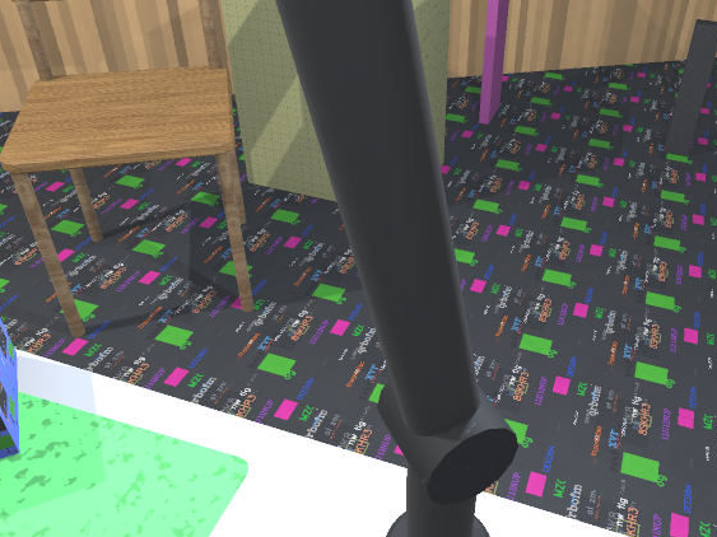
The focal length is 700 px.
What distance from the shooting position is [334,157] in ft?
0.84

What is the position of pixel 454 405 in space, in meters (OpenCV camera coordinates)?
(0.048, 0.069, 0.352)

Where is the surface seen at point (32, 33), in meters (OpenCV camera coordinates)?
(-0.719, -0.523, 1.639)

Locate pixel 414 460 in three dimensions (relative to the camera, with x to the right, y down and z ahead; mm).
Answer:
(30, 103, 377)

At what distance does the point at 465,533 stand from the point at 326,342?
1213 mm

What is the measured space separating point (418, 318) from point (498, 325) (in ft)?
4.58

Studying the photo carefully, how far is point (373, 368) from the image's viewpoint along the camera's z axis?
5.155 feet

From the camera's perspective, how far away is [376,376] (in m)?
1.55

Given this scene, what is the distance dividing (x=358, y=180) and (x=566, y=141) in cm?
227.2

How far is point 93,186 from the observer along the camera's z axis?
7.279 ft

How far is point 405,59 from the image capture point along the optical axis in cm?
23.2

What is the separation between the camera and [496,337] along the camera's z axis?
5.342 ft

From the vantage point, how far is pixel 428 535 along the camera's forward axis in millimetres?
432

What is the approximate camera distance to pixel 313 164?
2058 mm

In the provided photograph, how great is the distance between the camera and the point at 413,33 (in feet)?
0.76
